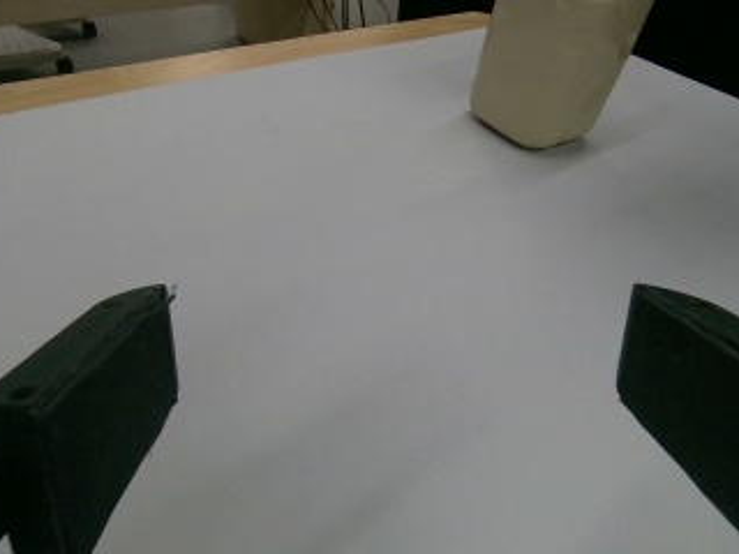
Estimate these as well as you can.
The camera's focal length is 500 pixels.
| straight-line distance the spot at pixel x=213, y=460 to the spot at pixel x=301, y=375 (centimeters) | 4.9 |
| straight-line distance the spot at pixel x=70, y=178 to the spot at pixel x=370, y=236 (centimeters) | 18.0 |
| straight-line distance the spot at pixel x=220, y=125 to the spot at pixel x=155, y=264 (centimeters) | 14.6 |
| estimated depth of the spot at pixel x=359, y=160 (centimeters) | 34.0 |
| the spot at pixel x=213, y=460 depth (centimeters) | 17.9 |
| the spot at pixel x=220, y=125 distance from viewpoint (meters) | 0.349 |
